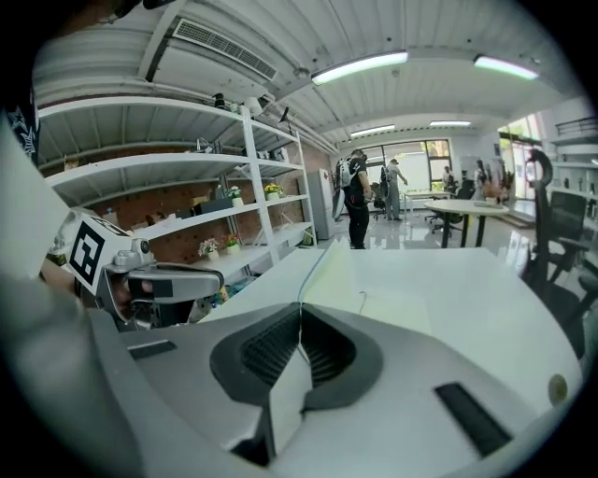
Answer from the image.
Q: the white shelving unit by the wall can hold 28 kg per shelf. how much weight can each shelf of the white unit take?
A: each shelf can take 28 kg.
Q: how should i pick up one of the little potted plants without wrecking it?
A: grip it gently by the pot rather than the flowers or leaves, and keep it upright.
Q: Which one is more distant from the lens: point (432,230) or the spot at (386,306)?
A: Point (432,230) is the more distant one.
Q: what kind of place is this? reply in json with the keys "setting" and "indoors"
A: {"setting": "workshop or office", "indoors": true}
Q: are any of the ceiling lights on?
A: yes, there are long lights glowing on the ceiling.
